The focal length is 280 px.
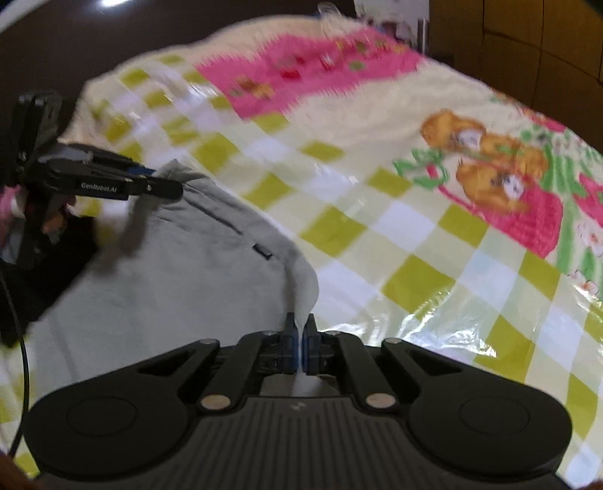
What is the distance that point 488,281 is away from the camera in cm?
23.5

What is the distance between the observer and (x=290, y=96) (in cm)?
52.7

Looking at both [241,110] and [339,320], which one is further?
[241,110]

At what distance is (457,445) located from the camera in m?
0.038

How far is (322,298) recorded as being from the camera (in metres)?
0.252

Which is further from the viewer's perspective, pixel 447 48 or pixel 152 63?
pixel 447 48

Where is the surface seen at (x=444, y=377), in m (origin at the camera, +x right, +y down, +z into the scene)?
(0.039, 0.032, 0.062)

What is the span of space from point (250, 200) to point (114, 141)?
35.6 centimetres

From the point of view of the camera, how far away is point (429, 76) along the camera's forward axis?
64.8 cm

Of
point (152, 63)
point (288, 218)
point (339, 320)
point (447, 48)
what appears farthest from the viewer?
point (447, 48)

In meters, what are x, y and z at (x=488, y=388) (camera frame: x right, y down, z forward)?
(0.049, 0.034, 0.054)

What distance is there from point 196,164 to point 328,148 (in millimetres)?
195

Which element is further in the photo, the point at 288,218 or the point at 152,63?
the point at 152,63

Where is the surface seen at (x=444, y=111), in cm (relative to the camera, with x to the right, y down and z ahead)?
(32.3, -31.6, 49.3)

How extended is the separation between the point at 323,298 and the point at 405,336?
0.265ft

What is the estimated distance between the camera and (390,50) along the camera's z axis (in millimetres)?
733

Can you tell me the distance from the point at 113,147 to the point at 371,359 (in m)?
0.585

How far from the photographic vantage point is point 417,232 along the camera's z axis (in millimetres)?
286

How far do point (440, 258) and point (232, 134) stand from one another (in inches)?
12.99

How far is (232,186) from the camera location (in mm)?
371

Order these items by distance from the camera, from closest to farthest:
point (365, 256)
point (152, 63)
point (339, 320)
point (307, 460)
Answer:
point (307, 460) < point (339, 320) < point (365, 256) < point (152, 63)

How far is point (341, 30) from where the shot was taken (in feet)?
2.321

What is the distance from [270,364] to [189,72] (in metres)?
0.661
